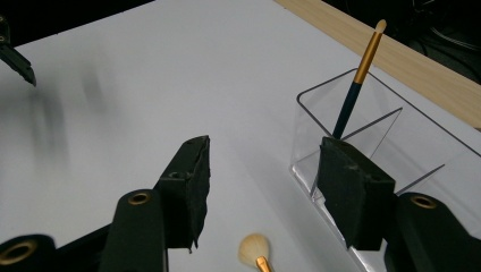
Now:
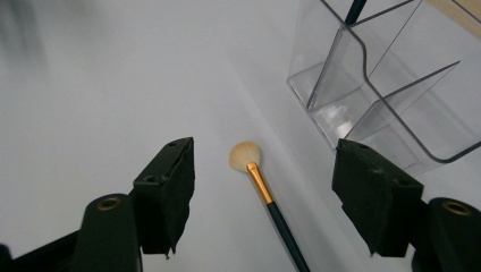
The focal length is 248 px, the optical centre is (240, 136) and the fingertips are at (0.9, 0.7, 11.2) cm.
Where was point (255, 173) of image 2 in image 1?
[265, 268]
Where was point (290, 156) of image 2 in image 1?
[299, 249]
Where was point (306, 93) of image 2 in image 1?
[310, 180]
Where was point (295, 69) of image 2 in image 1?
[297, 157]
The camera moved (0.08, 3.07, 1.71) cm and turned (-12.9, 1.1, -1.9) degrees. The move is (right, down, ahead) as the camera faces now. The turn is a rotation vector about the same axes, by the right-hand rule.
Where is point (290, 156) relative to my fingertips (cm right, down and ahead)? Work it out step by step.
Same point in image 1: (299, 249)
Lens distortion: small
Corrected for the turn = (299, 249) rotated by (12.9, -1.1, 1.9) degrees = (287, 188)
Parallax in y = 188 - 156 = 32 px
Pixels from centre = 188 - 136 = 52 px
Depth = (focal length * move down - pixels from centre * move ahead) / parallax = (248 * 3.07 - 52 * 1.71) / 32 = (761.36 - 88.92) / 32 = 672.44 / 32 = 21.0 cm
Right of the camera = (x - centre x) * depth / focal length = (290 - 240) * 21.0 / 248 = 4.2 cm
Down from the camera = (y - centre y) * depth / focal length = (156 - 136) * 21.0 / 248 = 1.7 cm
Offset = (right, down, depth) - fingertips = (4.2, 1.7, 21.0) - (0.9, 0.7, 11.2) = (3.3, 1.0, 9.8) cm
Between the fingers? no
